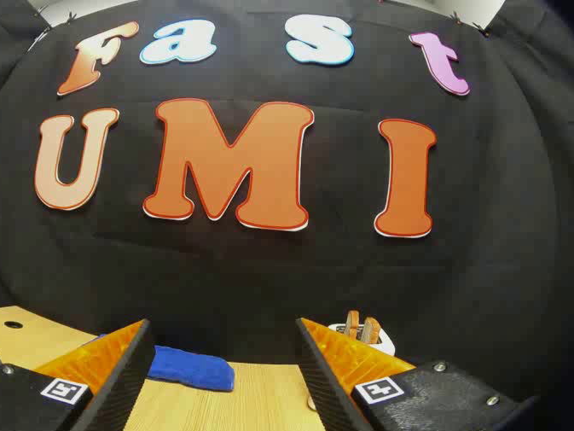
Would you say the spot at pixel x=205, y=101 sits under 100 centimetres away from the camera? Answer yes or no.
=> Yes
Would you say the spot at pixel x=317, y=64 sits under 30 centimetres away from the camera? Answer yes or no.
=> No
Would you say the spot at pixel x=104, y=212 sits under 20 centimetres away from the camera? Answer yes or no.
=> No
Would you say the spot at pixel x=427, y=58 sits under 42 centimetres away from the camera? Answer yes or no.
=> No
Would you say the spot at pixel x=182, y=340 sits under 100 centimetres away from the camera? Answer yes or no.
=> Yes
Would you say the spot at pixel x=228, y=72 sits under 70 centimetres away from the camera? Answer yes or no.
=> Yes
